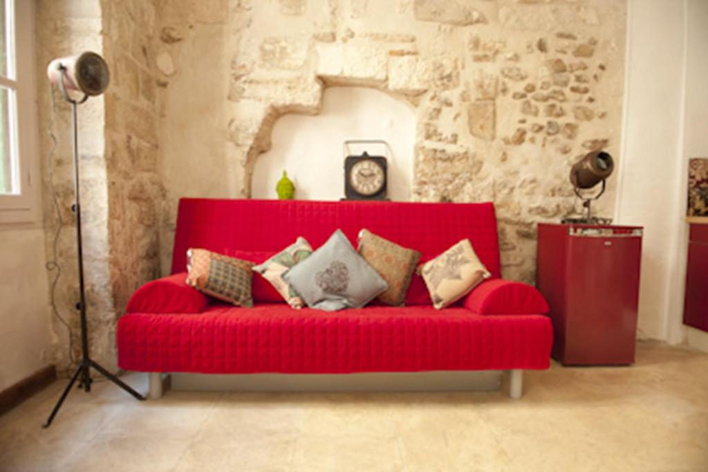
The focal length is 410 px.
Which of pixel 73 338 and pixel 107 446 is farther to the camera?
pixel 73 338

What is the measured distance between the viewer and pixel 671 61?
294 centimetres

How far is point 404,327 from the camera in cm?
202

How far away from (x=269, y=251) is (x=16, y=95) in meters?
1.52

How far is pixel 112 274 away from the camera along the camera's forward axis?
228 cm

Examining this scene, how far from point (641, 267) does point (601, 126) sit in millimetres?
1087

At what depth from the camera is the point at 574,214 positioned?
3.01m

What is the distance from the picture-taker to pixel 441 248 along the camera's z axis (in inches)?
106

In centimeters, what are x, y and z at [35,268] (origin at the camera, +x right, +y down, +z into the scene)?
(-168, 17, 215)

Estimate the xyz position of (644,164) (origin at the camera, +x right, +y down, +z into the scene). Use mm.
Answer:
(2122, -524, 2982)

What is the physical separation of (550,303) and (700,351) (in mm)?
1226

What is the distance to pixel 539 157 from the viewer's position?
2973 mm

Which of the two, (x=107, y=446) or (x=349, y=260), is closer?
(x=107, y=446)

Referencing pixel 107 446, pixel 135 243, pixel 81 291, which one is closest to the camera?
pixel 107 446

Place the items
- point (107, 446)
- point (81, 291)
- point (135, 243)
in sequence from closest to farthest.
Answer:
point (107, 446) → point (81, 291) → point (135, 243)

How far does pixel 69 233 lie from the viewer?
2250 mm

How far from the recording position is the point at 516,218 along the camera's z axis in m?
2.99

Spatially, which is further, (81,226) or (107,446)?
(81,226)

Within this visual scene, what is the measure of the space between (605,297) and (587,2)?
210 cm

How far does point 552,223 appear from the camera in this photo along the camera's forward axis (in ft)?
8.91

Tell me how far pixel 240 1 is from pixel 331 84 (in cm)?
82

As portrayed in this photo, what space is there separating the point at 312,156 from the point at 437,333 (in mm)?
1641

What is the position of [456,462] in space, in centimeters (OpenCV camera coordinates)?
(39, 87, 156)
